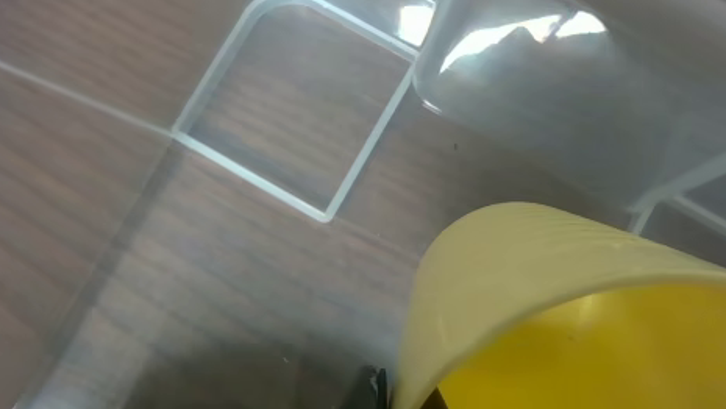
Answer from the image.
farther from camera (the spot at [533, 33] vs the spot at [333, 294]):
the spot at [333, 294]
the spot at [67, 253] depth value:
20 centimeters
d(the spot at [183, 19], the spot at [67, 253]):
10 centimeters
measured depth of the spot at [409, 103]:
20 centimeters
the spot at [183, 19] distance to camera:
21 centimeters
depth of the spot at [113, 7]:
21 centimeters
